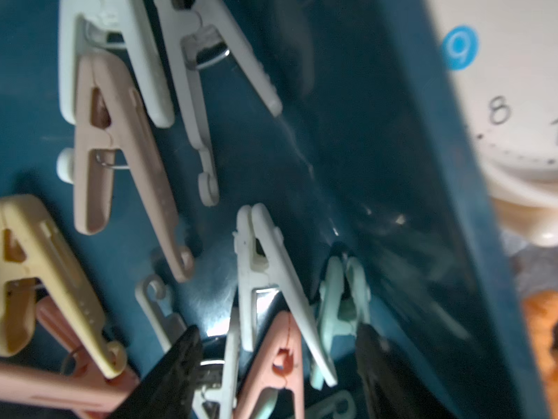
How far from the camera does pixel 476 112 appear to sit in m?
0.07

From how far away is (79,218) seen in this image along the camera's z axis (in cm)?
8.1

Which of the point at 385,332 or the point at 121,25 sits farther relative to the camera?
the point at 385,332

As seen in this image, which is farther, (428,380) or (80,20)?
(428,380)

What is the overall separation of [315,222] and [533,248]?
0.333 feet

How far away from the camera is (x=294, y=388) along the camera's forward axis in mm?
104

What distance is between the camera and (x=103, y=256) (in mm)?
96

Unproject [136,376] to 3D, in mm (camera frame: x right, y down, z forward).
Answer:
(-67, 73, 110)

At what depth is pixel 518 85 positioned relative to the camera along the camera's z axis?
0.07 metres

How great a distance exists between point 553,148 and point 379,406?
9.3 cm

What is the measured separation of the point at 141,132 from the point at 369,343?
4.14 inches

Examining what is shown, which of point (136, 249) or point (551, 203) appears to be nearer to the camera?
point (551, 203)

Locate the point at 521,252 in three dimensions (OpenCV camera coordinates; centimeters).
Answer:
(11.0, 1.8, 11.0)

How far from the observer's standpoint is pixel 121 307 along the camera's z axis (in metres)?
0.10

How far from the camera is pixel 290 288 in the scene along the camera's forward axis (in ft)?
0.29

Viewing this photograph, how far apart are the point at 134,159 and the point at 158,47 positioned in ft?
0.12

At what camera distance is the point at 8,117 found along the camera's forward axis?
3.22 inches

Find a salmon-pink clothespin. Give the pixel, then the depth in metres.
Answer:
[278, 363], 0.102 metres

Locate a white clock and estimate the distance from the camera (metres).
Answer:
(527, 108), 0.068 metres
